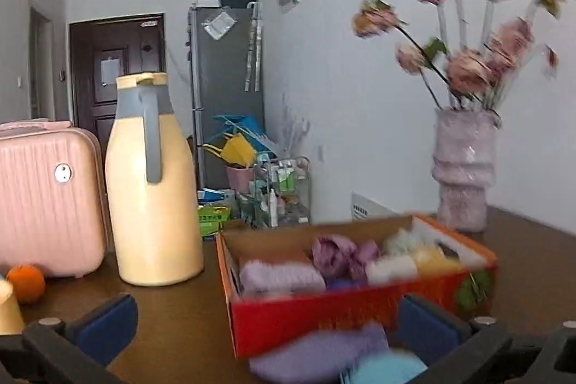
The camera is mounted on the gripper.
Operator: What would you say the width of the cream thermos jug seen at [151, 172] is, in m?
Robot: 0.13 m
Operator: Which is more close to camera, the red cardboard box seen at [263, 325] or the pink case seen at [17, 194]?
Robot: The red cardboard box
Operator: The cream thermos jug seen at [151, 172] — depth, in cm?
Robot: 54 cm
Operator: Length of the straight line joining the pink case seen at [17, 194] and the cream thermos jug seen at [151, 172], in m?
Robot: 0.23 m
